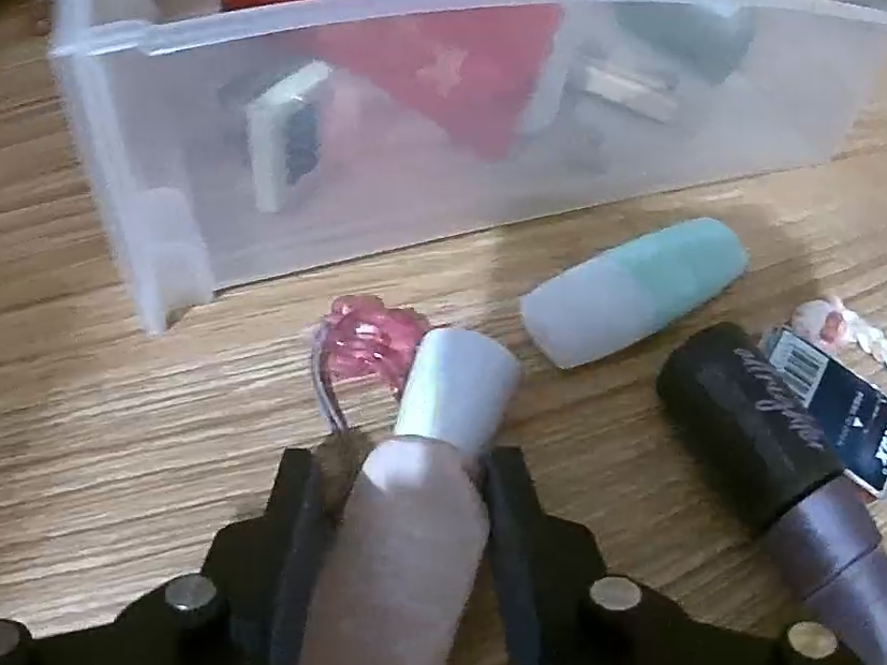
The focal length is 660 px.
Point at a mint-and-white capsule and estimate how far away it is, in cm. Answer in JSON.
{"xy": [632, 290], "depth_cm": 15.5}
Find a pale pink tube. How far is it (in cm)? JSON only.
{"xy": [395, 619], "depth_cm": 9.6}
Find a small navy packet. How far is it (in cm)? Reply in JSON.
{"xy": [852, 409], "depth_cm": 14.0}
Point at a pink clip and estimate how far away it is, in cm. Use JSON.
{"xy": [368, 343], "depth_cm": 15.1}
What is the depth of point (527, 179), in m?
0.17
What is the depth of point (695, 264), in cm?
16.4
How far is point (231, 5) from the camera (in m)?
0.22
